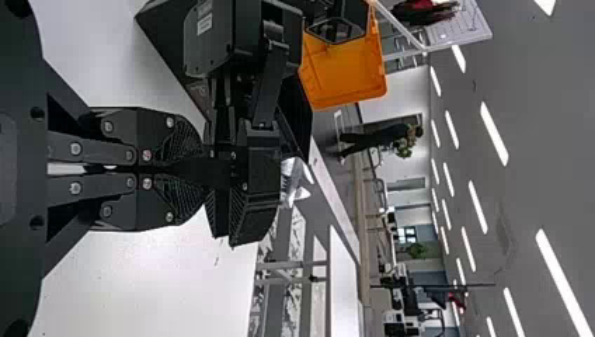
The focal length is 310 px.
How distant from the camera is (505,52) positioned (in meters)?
4.31

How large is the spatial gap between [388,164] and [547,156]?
579.4cm

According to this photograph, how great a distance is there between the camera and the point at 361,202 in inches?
296.16

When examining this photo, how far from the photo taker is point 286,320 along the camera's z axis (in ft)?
8.39

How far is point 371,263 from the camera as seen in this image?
7.19 m

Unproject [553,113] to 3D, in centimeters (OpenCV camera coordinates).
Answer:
(274.1, -59.1, 329.3)

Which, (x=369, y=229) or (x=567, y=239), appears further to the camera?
(x=369, y=229)

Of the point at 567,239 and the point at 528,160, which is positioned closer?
the point at 567,239

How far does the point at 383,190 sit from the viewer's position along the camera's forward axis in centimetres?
965.7

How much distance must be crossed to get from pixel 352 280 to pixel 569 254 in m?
3.19

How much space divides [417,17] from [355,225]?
639.0cm

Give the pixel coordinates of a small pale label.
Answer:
[206,20]

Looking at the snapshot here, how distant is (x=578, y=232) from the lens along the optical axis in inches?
121.88

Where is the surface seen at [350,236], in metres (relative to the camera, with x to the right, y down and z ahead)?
(0.966, 1.402, 6.151)

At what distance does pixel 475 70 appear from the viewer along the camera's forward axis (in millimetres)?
5684

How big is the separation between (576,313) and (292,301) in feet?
10.26

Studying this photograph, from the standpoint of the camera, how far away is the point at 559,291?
141.50 inches

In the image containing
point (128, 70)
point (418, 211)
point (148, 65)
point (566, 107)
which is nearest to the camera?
point (128, 70)
